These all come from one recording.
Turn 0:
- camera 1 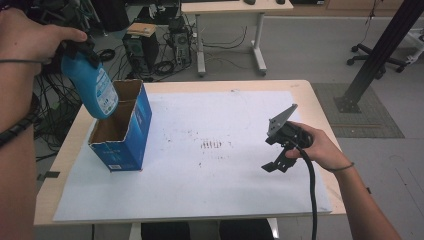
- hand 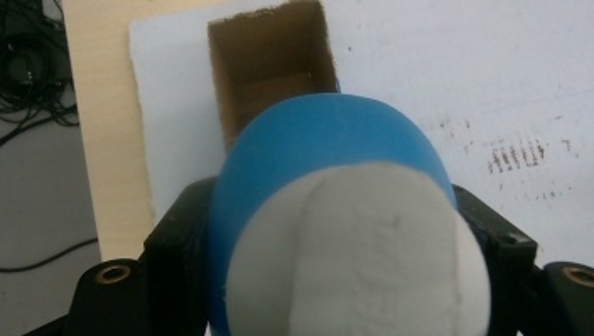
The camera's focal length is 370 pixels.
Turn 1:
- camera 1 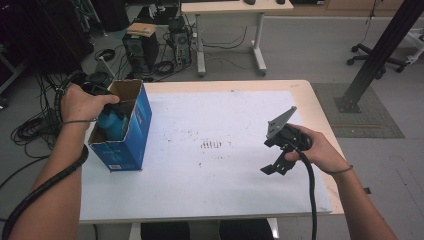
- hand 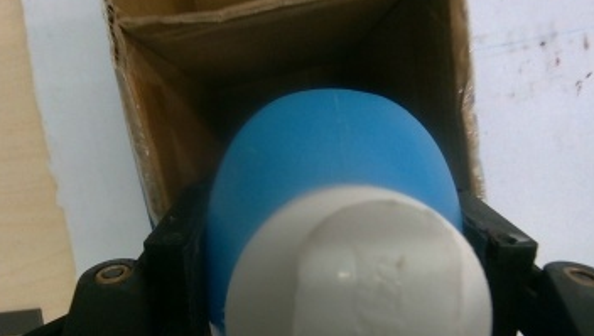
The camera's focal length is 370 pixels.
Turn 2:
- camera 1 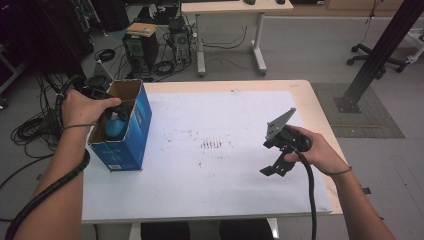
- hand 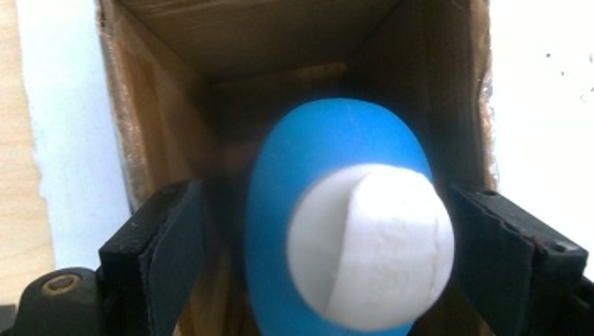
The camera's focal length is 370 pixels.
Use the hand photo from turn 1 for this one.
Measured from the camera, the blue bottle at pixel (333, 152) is seventy-two millimetres away.
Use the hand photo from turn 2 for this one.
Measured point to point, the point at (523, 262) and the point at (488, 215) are twelve millimetres apart.
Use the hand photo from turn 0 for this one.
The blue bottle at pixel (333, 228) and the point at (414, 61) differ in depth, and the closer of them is the blue bottle at pixel (333, 228).
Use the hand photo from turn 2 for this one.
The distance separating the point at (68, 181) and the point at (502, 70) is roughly three hundred eighteen millimetres.
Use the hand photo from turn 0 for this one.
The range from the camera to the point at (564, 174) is four hundred fifty-four millimetres.
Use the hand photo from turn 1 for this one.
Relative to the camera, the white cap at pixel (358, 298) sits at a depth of fifty-four millimetres.
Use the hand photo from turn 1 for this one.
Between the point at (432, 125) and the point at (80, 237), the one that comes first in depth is the point at (432, 125).
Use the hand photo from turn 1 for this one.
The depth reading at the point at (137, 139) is one hundred millimetres.
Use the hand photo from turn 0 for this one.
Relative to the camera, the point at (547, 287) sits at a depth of sixty-seven millimetres.
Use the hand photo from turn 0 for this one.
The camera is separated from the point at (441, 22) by four hundred sixty-nine millimetres.
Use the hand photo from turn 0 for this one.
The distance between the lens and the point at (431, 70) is four hundred sixty-three millimetres.
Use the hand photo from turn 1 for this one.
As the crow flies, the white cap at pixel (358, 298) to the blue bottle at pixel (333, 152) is twenty-nine millimetres.
